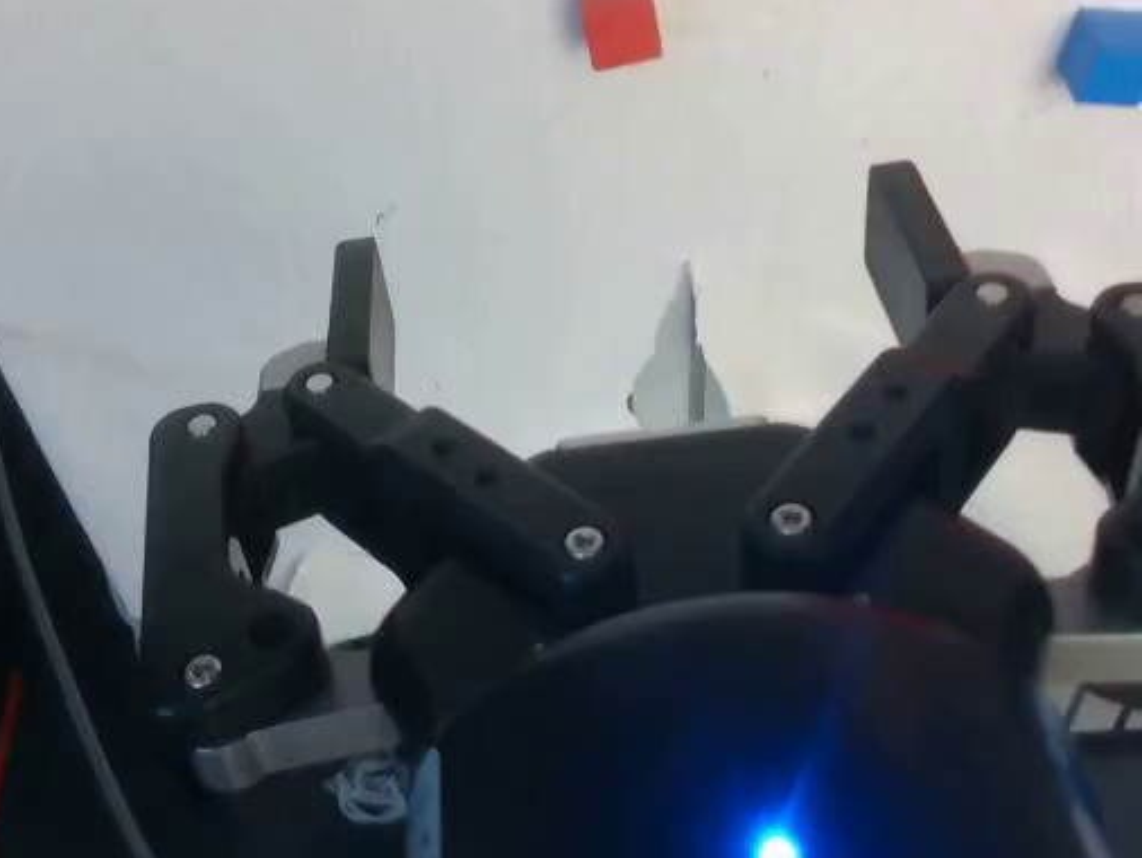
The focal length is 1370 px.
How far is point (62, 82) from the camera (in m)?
0.62
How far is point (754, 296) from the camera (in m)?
0.71
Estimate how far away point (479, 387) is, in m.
0.76
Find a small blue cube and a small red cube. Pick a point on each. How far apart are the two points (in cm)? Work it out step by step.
Small blue cube: at (1102, 57), depth ~ 57.1 cm
Small red cube: at (621, 14), depth ~ 55.6 cm
Difference across the image ~ 20.0 cm
Depth difference = 57.1 - 55.6 = 1.5 cm
Straight-line distance = sqrt(difference across the image**2 + depth difference**2) = sqrt(20.0**2 + 1.5**2) = 20.1 cm
